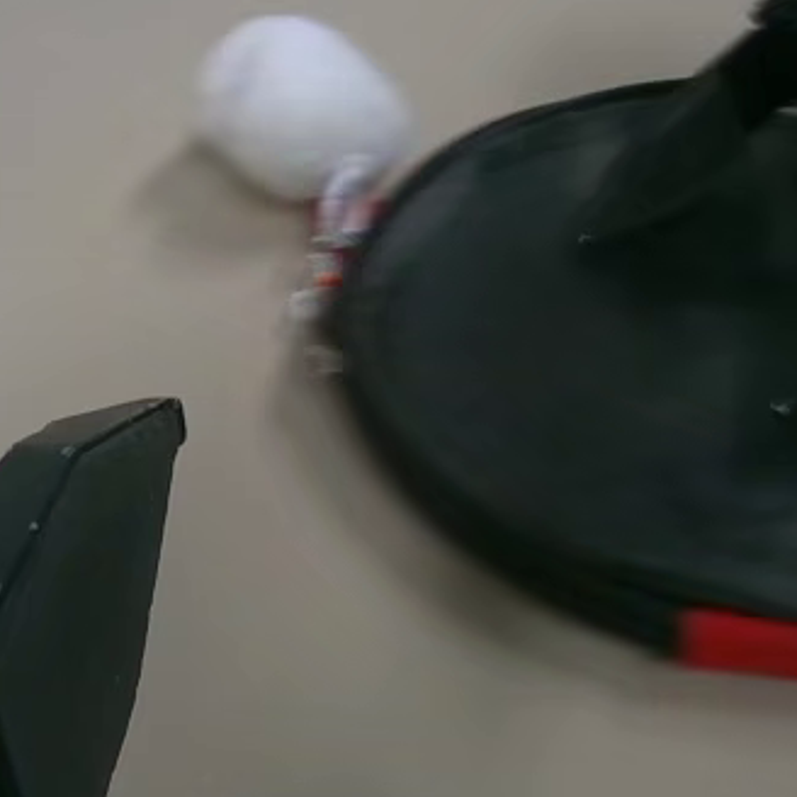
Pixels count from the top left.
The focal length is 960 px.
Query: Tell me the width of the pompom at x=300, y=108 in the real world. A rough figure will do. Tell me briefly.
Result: Roughly 2 inches.
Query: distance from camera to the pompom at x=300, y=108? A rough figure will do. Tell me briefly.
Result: It's about 10 inches away.
